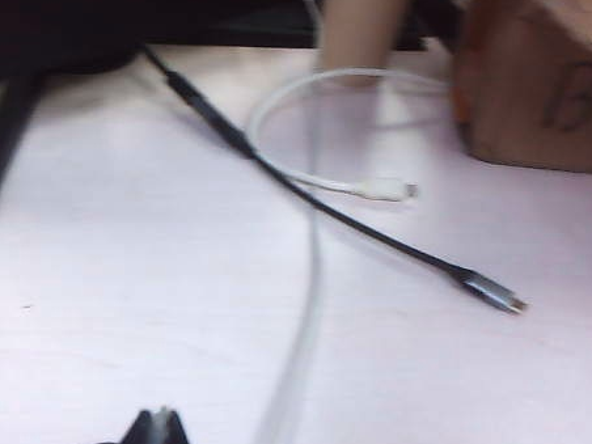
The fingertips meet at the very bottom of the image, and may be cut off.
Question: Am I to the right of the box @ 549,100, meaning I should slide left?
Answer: no

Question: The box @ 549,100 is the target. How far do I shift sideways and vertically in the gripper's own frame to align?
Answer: 0.203 metres to the right / 0.045 metres down

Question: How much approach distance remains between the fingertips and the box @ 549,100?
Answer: 0.276 metres

